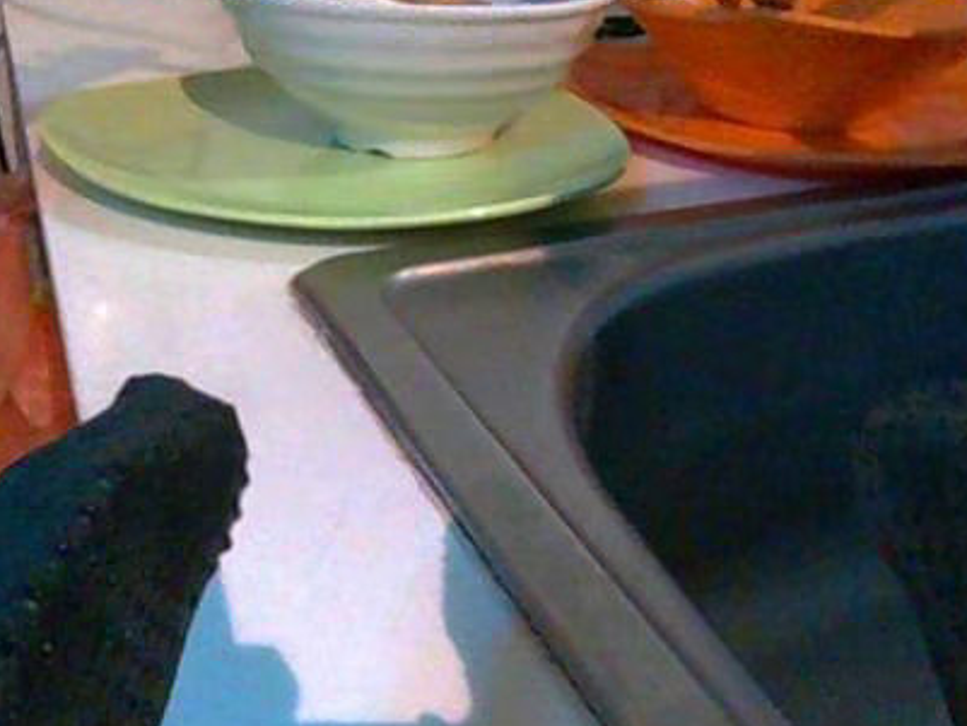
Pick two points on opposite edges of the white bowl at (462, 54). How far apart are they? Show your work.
Real size ~ 12.3 cm
Edges: (249, 54), (577, 54)
Apparent size = 577 - 249 = 328 px
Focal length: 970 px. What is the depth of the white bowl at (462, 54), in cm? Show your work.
Distance from the camera = focal length * real size / apparent size = 970 * 12.3 / 328 = 36.4 cm
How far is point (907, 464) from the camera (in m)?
0.092
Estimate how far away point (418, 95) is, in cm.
35.0
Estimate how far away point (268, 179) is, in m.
0.365
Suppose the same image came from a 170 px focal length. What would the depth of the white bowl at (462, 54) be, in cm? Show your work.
Distance from the camera = focal length * real size / apparent size = 170 * 12.3 / 328 = 6.4 cm
